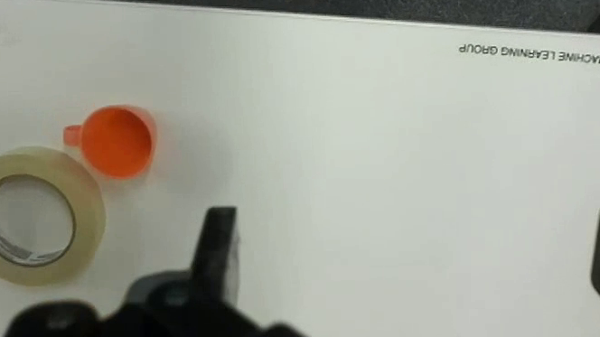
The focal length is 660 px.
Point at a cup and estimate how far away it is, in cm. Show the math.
Pixel: (117, 143)
Opposite edges: (63, 142), (154, 142)
Size in the image = 154 − 63 = 91 px
Real size ≈ 7.7 cm
Distance = focal length × real size / size in the image = 660 × 7.7 / 91 = 55.8 cm
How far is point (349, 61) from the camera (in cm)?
52.6
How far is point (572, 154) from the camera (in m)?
0.537
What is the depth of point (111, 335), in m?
0.112
